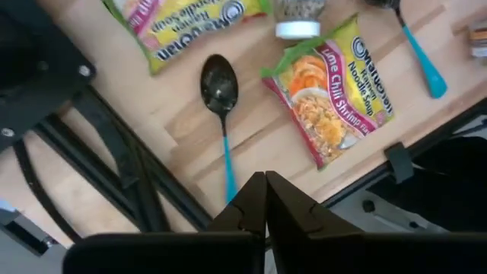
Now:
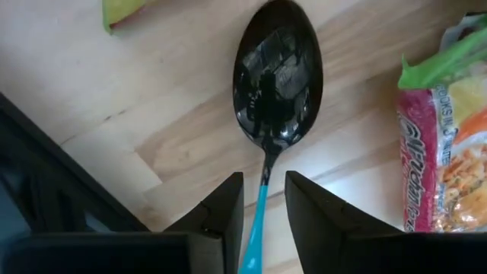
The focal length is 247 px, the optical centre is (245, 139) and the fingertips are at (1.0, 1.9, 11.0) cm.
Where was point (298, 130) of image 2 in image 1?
[232, 106]
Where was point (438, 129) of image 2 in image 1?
[281, 91]
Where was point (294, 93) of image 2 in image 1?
[228, 93]
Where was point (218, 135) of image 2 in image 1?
[200, 115]
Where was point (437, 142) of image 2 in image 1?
[284, 97]
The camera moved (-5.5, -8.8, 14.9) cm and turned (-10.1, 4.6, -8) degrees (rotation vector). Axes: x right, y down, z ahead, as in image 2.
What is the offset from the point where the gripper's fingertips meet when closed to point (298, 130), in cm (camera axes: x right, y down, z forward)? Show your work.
Match in image 1: (232, 106)
Lens distortion: small
Corrected for the turn = (232, 106) rotated by (10.1, -4.6, 8) degrees = (219, 57)
Shift in x = 219 - 298 = -79 px
Pixels from centre = 219 - 245 = -26 px
Depth = (focal length × move right - pixels from centre × move ahead) / shift = (247 × (-5.5) - (-26) × 14.9) / (-79) = (-1358.5 - (-387.4)) / (-79) = -971.1 / (-79) = 12.3 cm
Right of the camera = (x - centre x) × depth / focal length = (298 - 245) × 12.3 / 247 = 2.6 cm
Down from the camera = (y - centre y) × depth / focal length = (130 - 139) × 12.3 / 247 = -0.4 cm
From the fingertips = (right, down, depth) - fingertips = (2.6, -0.4, 12.3) - (1.0, 1.9, 11.0) = (1.6, -2.3, 1.3) cm
Is that point where the fingertips would close? no
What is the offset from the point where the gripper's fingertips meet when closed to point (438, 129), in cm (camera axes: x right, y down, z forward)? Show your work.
Match in image 1: (281, 91)
Lens distortion: small
Corrected for the turn = (281, 91) rotated by (10.1, -4.6, 8) degrees = (272, 49)
Shift in x = 272 - 438 = -166 px
Pixels from centre = 272 - 245 = 27 px
Depth = (focal length × move right - pixels from centre × move ahead) / shift = (247 × (-5.5) - 27 × 14.9) / (-166) = (-1358.5 - 402.3) / (-166) = -1760.8 / (-166) = 10.6 cm
Right of the camera = (x - centre x) × depth / focal length = (438 - 245) × 10.6 / 247 = 8.3 cm
Down from the camera = (y - centre y) × depth / focal length = (129 - 139) × 10.6 / 247 = -0.4 cm
From the fingertips = (right, down, depth) - fingertips = (8.3, -0.4, 10.6) - (1.0, 1.9, 11.0) = (7.3, -2.3, -0.4) cm
Is that point where the fingertips would close? no
